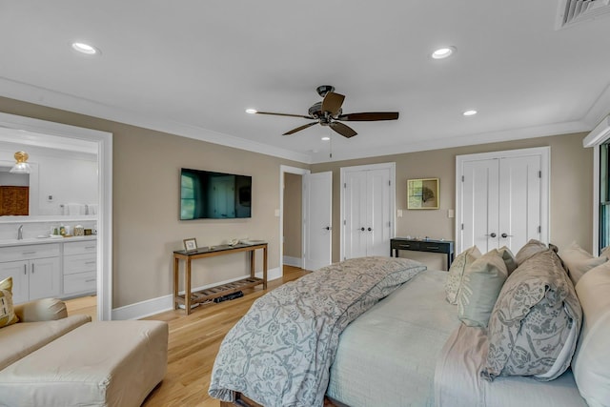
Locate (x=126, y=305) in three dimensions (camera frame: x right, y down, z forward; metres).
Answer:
(-2.07, 1.18, 3.32)

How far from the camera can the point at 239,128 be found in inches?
155

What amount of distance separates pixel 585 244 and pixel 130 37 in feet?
17.3

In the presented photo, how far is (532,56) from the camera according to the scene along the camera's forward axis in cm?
206

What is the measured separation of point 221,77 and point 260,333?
204 cm

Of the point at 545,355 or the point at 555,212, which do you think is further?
the point at 555,212

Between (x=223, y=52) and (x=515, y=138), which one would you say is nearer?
(x=223, y=52)

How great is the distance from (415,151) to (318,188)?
1955mm

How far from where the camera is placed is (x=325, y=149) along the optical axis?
539 cm

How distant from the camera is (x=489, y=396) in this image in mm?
1064

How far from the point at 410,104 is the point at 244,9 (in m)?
2.03

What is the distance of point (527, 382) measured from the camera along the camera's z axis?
1082 mm

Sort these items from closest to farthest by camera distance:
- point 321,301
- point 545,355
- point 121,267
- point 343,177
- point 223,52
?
point 545,355 → point 321,301 → point 223,52 → point 121,267 → point 343,177

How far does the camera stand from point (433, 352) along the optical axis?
1.27 m

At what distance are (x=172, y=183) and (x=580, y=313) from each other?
3918 millimetres

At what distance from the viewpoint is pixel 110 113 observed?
3.15 m

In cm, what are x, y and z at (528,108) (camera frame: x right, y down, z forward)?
(244, -104, 313)

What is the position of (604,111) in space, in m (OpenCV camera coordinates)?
(3.21, -0.98, 3.07)

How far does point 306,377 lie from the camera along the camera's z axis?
1316 mm

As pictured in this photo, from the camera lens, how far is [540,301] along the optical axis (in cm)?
109

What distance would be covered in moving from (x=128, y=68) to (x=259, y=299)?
6.80ft

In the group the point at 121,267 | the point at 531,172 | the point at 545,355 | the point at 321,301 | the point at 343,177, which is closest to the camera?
the point at 545,355

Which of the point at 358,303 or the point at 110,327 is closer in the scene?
the point at 358,303
